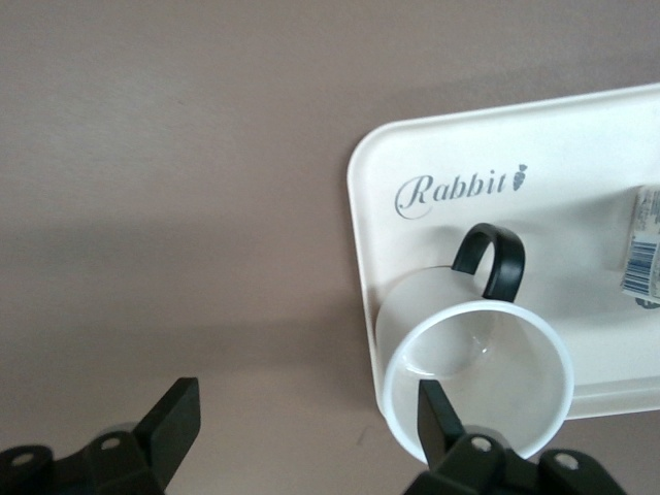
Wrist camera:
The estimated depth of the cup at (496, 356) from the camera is 275 millimetres.
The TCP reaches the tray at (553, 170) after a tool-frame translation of 153 millimetres right, 106 millimetres up and 104 millimetres forward.
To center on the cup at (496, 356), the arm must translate right.
